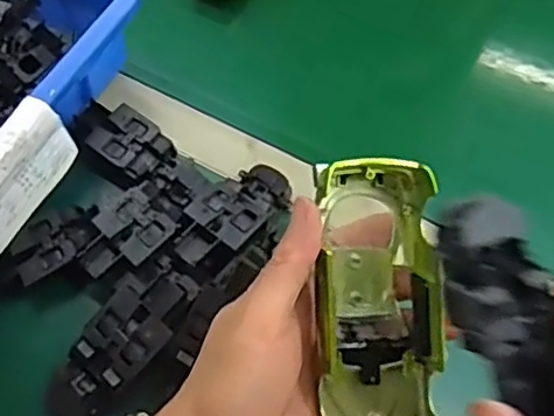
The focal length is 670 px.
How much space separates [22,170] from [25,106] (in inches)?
1.63

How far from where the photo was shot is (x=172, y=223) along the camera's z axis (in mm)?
436

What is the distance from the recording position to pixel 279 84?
0.848 m

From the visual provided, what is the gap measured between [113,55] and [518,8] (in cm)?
55.6

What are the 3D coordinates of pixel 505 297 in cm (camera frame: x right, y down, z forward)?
(8.1, 3.1, 26.6)

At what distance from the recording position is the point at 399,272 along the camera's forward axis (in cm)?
34.2

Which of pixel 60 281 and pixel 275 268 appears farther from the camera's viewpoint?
pixel 60 281

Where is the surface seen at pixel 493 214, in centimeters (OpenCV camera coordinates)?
(7.8, 0.1, 26.5)

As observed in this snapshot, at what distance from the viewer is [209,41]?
791 millimetres

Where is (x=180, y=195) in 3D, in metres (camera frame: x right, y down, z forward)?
(-0.066, -0.009, 0.449)

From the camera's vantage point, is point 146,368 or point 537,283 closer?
point 537,283

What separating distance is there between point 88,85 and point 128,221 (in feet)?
0.359

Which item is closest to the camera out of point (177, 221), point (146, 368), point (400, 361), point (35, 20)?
point (400, 361)

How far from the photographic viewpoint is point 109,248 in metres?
0.425

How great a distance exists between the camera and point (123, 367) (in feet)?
1.297

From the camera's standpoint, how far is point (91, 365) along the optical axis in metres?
0.396

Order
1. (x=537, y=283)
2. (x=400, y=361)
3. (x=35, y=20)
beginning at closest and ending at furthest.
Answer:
(x=537, y=283) < (x=400, y=361) < (x=35, y=20)

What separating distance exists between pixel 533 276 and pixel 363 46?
618 millimetres

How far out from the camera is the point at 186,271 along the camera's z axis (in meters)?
0.424

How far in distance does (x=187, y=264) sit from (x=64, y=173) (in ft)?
0.367

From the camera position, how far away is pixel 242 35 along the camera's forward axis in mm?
805

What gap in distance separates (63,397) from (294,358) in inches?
6.66

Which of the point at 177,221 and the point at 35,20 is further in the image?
the point at 35,20
